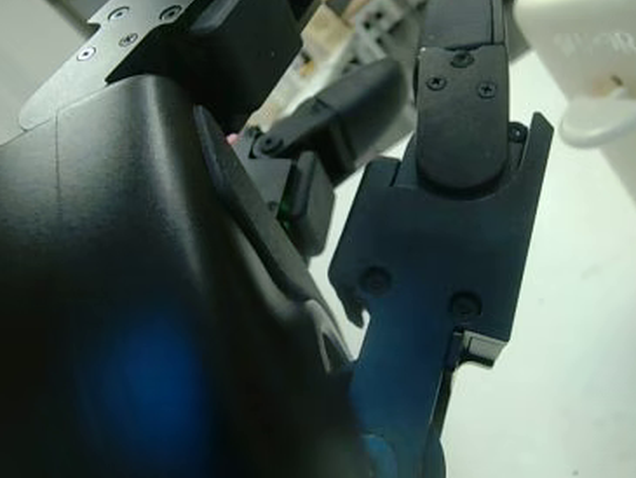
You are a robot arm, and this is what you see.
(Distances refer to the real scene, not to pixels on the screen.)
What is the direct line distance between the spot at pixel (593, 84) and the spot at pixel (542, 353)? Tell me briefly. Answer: Looks like 6.5 in.
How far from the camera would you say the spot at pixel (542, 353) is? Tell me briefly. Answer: Roughly 11.5 in.
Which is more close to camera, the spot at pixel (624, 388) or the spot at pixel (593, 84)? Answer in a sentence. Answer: The nearer one is the spot at pixel (593, 84).
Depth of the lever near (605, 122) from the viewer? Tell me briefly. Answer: Estimated at 6.8 in.
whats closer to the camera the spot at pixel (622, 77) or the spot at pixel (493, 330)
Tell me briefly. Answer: The spot at pixel (493, 330), I think.
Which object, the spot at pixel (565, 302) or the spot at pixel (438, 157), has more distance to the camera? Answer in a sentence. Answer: My answer is the spot at pixel (565, 302).
